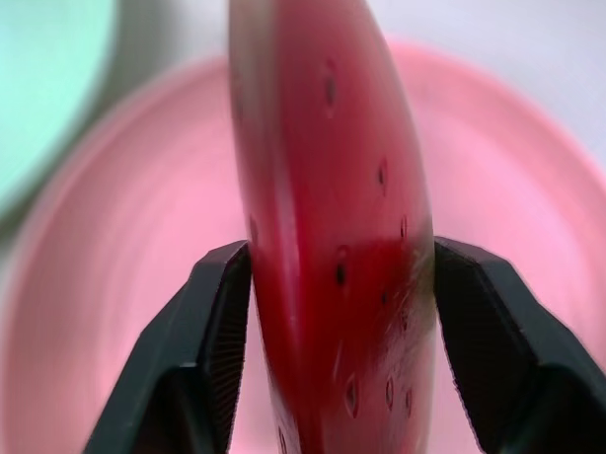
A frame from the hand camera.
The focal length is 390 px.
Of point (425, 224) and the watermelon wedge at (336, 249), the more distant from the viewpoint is point (425, 224).
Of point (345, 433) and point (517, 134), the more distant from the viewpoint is point (517, 134).
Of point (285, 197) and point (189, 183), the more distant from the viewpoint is point (189, 183).
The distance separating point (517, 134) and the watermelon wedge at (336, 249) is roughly 4.9 inches.
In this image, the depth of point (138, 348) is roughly 2.5 inches.
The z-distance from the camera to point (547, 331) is 2.5 inches.
